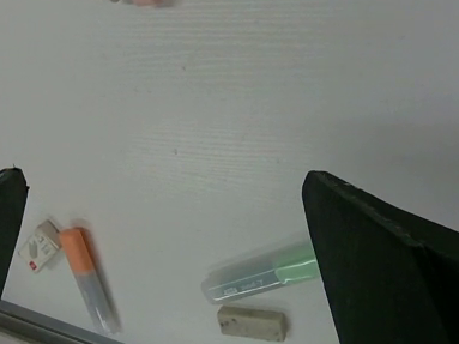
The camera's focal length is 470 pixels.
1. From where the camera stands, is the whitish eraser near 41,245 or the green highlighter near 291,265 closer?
the green highlighter
